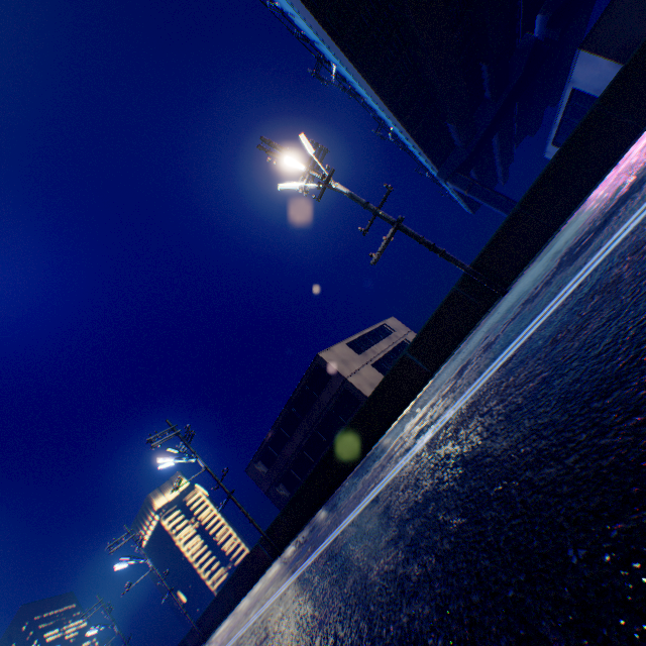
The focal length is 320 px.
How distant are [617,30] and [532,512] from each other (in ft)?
77.8

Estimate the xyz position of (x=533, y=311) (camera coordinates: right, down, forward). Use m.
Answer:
(2.40, -0.13, 3.68)

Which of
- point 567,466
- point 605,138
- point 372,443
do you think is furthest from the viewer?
point 372,443

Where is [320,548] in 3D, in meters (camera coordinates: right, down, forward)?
(-0.04, 3.53, 5.05)

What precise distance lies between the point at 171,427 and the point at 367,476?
16.1 metres

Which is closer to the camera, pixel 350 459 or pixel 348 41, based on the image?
pixel 350 459

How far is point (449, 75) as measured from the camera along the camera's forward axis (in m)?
25.1

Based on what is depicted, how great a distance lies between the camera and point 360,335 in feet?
107

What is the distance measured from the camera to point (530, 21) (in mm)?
37125

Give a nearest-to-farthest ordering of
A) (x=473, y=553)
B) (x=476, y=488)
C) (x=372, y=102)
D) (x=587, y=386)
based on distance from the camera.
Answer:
(x=473, y=553) → (x=587, y=386) → (x=476, y=488) → (x=372, y=102)

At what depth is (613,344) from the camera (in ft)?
4.71

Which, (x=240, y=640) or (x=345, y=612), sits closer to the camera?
(x=345, y=612)

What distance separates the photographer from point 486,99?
124ft

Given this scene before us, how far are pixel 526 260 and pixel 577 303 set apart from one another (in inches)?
328

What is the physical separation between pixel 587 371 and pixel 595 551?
0.94 metres

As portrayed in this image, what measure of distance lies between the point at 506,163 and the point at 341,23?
6257cm

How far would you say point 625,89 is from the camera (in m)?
7.86

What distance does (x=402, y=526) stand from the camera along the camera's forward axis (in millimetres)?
2219

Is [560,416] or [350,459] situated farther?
[350,459]

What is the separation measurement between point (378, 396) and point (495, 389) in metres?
10.2

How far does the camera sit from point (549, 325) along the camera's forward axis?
8.59 ft

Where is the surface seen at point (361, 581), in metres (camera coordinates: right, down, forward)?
(0.26, 1.70, 2.12)

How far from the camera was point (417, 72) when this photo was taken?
24453 millimetres
